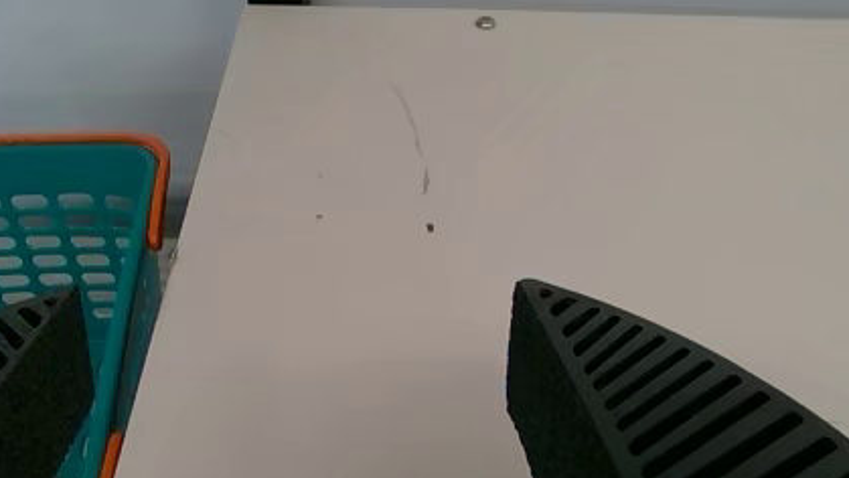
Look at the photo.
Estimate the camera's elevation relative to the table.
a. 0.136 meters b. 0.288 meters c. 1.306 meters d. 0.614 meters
b
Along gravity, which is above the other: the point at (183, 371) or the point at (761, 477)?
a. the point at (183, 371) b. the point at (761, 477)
b
